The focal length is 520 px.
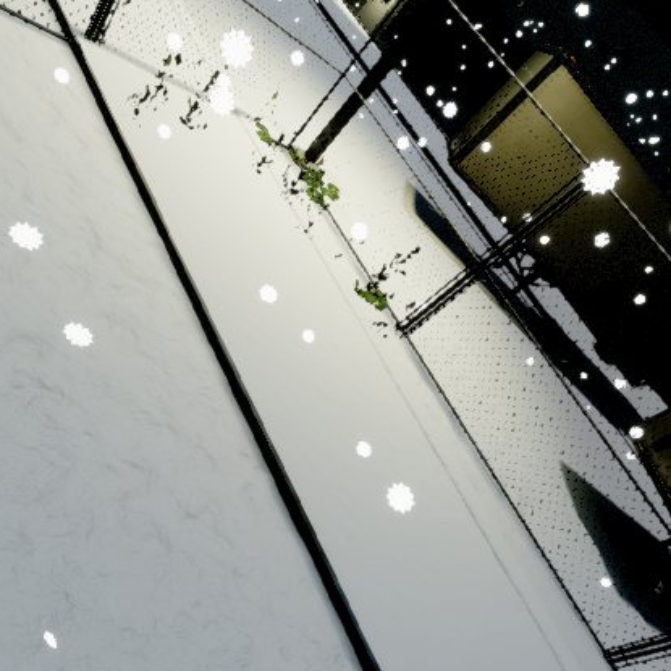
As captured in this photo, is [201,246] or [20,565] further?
[201,246]

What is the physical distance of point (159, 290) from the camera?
4521 millimetres

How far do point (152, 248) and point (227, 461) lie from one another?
7.30 feet

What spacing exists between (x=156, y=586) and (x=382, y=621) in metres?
1.78

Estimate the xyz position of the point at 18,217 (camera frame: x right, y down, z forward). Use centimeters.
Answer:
(-240, -87, 390)

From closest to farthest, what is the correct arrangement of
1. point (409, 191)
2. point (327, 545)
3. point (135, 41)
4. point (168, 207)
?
1. point (327, 545)
2. point (168, 207)
3. point (135, 41)
4. point (409, 191)

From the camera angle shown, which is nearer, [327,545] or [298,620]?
[298,620]

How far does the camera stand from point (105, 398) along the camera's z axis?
339cm

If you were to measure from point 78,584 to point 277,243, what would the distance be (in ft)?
15.1

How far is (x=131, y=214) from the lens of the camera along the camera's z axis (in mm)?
4938

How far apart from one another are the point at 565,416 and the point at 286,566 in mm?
10002

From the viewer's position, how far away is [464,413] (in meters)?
7.64

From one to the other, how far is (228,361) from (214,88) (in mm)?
5458

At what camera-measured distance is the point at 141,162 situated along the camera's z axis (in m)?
5.35

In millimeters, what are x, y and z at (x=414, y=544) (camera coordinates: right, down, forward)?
(715, 1902, 4533)

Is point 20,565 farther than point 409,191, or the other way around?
point 409,191

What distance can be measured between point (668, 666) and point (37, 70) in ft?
35.9

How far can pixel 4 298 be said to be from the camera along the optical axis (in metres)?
3.34

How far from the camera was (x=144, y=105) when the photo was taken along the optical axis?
6177 millimetres

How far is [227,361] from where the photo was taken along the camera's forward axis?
4395mm

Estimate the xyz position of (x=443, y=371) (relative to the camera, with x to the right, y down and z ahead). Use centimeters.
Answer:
(165, 59, 810)

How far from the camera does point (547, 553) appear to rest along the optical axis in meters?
6.67

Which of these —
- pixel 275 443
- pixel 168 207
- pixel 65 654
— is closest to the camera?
pixel 65 654
